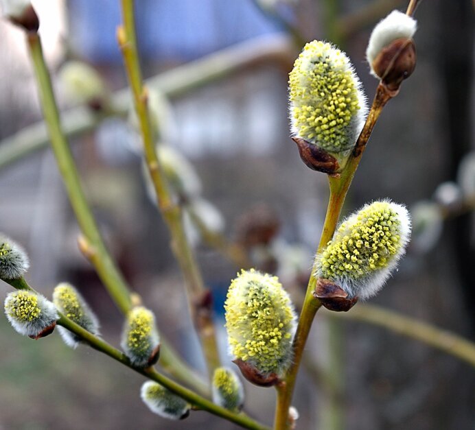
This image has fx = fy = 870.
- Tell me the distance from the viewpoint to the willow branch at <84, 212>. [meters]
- 0.236 m
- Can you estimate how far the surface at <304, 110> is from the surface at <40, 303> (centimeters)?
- 5.7 cm
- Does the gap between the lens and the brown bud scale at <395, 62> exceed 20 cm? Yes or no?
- no
